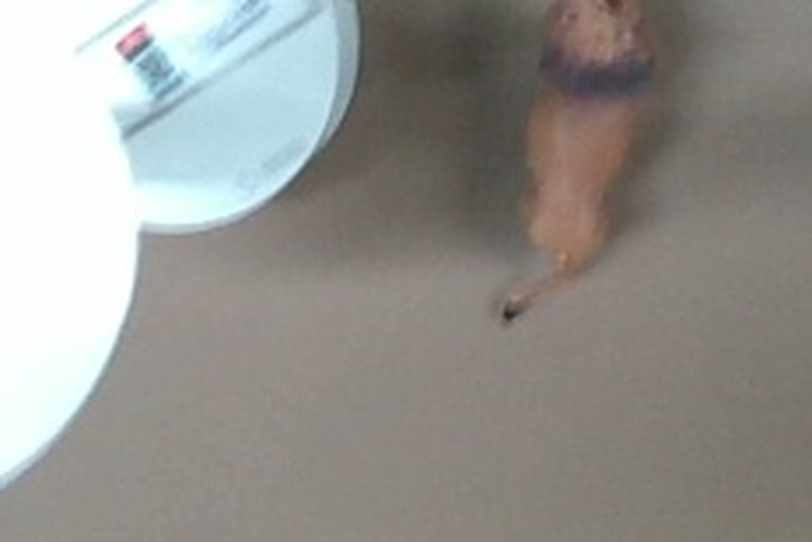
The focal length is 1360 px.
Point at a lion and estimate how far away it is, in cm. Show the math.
Location: (582, 138)
Edges: (527, 140), (627, 159)
Apparent span = sqrt((627 - 527)^2 + (159 - 140)^2) = 102 px
True span: about 3.0 cm
Distance from the camera = focal length * true span / apparent span = 1360 * 3.0 / 102 = 40.0 cm
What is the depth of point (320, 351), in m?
0.489
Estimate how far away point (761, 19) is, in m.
0.437
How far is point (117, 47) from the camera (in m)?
0.445
